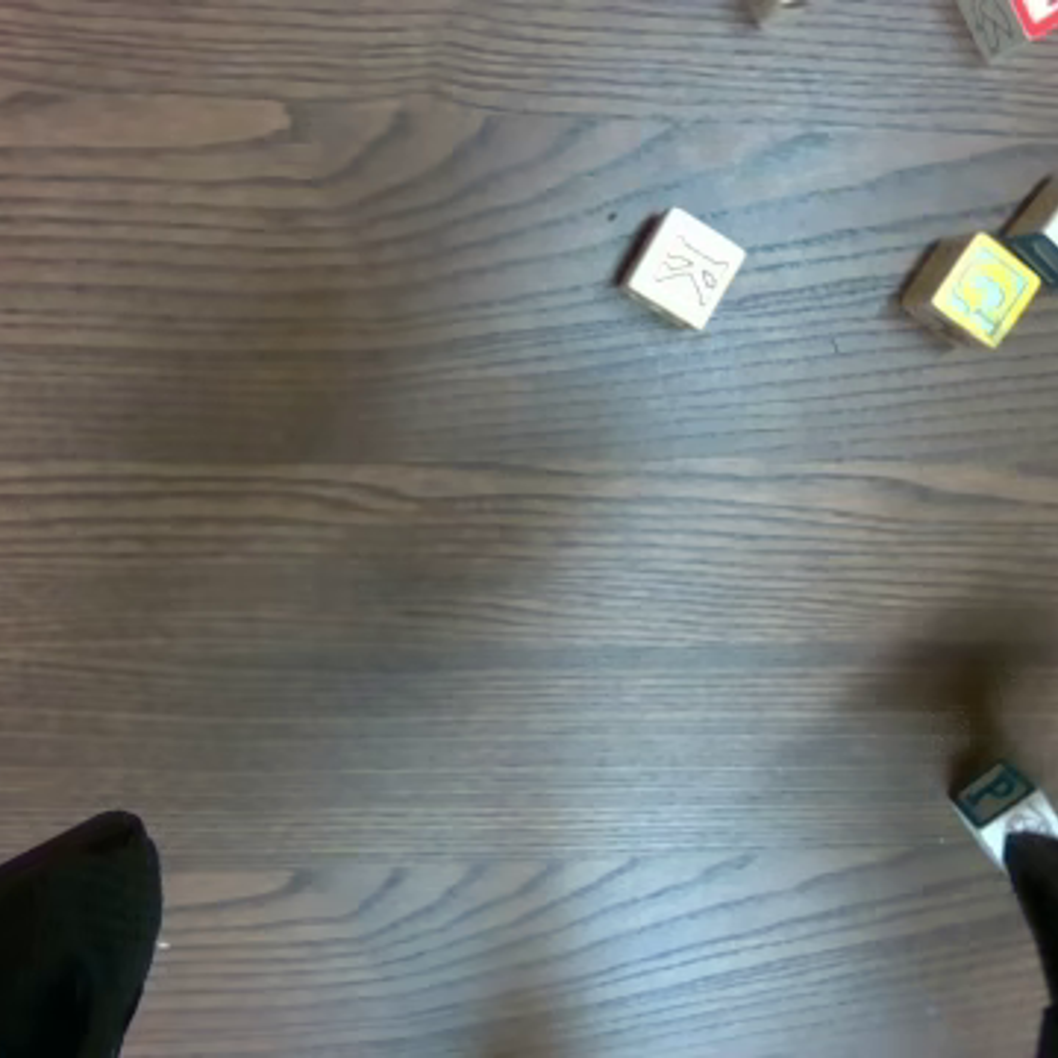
**Question:** the yellow wooden cube at <971, 292>, width
**Answer:** About 0.037m.

**Question:** For a two-finger grasp, how wide is the pale cream wooden cube at <683, 274>?
**Answer:** About 0.030m.

